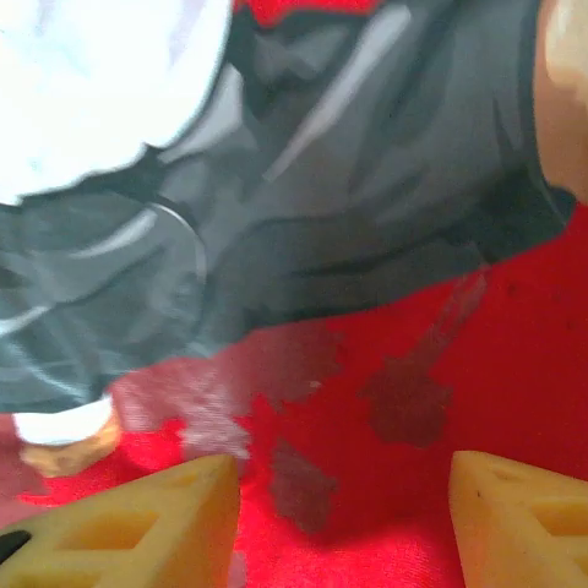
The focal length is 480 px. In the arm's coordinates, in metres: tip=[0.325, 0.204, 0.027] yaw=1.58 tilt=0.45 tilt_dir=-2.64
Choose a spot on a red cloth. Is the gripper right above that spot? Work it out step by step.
Red cloth: at (556, 355)
Spot straight below the gripper: (354, 457)
Gap right in the image ~ 0.040 m
Gap up in the image ~ 0.023 m
Image right, in the arm's axes = (cos(yaw), sin(yaw)) = (cos(1.58), sin(1.58)) = (-0.009, 1.000)
Image up, in the arm's axes = (-sin(yaw), cos(yaw)) = (-1.000, -0.009)
Move = gap right * image right + gap up * image up = 0.040 * (-0.009, 1.000) + 0.023 * (-1.000, -0.009) = (-0.023, 0.040) m
New position = tip + move = (0.325, 0.204) + (-0.023, 0.040) = (0.302, 0.244) m
Length of the move = sqrt((-0.023)**2 + 0.040**2) = 0.046 m
Lined up (within 0.02 m)? 0.046 >= 0.02, so no
